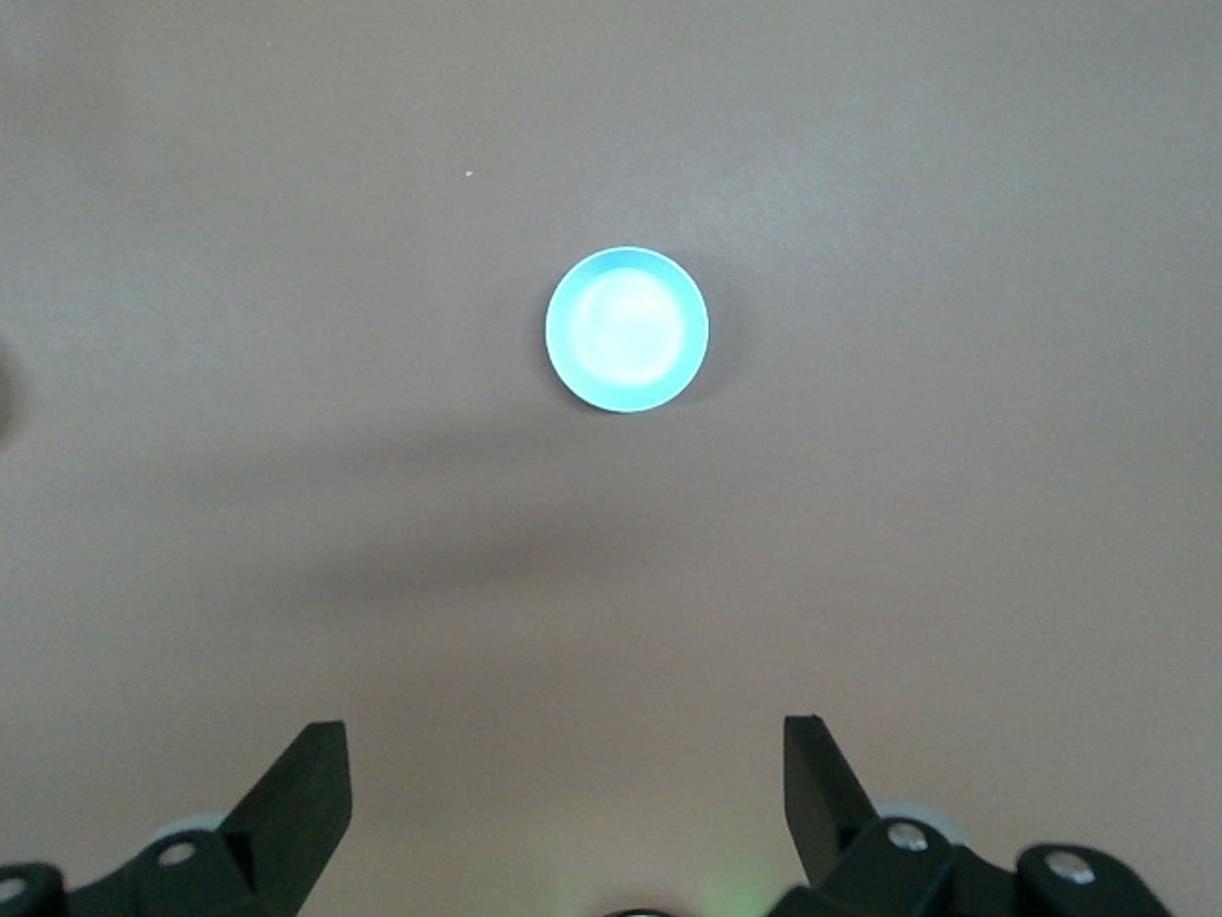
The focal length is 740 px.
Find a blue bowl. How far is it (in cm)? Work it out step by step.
Pixel: (627, 329)
Edges: (627, 247), (627, 413)
Span in the image = 413 - 247 = 166 px
Physical span ~ 12.5 cm
Depth = focal length * physical span / span in the image = 740 * 12.5 / 166 = 55.7 cm
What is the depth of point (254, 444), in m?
0.613
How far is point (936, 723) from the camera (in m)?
0.648
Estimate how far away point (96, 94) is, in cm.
56.3
